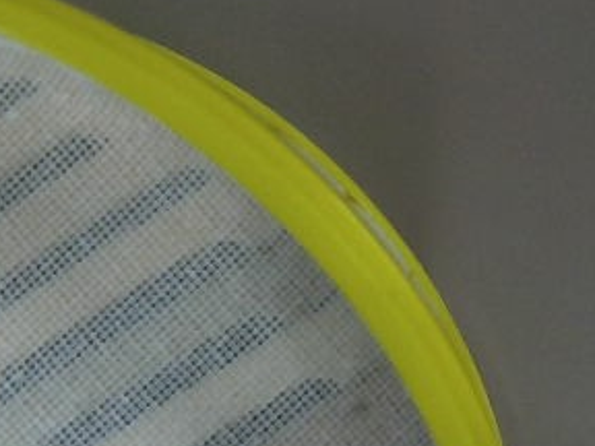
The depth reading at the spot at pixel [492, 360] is 18.0 cm.
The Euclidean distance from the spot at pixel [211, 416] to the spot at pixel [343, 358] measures 2.5 cm.
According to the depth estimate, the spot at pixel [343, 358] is 16.0 cm from the camera.
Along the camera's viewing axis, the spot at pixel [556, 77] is 17.8 cm out.
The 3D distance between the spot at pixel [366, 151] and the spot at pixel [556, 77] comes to 3.9 cm.
